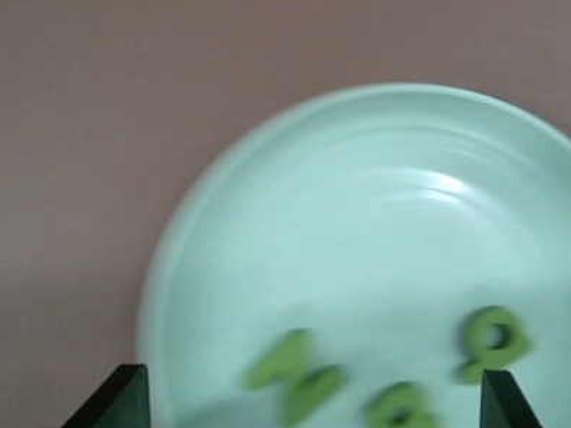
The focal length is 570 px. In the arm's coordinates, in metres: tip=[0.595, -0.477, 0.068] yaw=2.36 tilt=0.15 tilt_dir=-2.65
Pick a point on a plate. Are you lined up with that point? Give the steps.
Plate: at (386, 213)
Going straight down, the gripper lands at: (319, 347)
Error right in the image ≈ 0.028 m
Error up in the image ≈ 0.053 m
Image right, in the arm's axes = (cos(yaw), sin(yaw)) = (cos(2.36), sin(2.36)) = (-0.710, 0.704)
Image up, in the arm's axes = (-sin(yaw), cos(yaw)) = (-0.704, -0.710)
Move = error right × image right + error up × image up = 0.028 × (-0.710, 0.704) + 0.053 × (-0.704, -0.710) = (-0.057, -0.018) m
Target = tip + move = (0.595, -0.477) + (-0.057, -0.018) = (0.538, -0.495) m
Length of the move = √((-0.057)² + (-0.018)²) = 0.060 m
Lined up (within 0.02 m)? 0.060 ≥ 0.02, so no
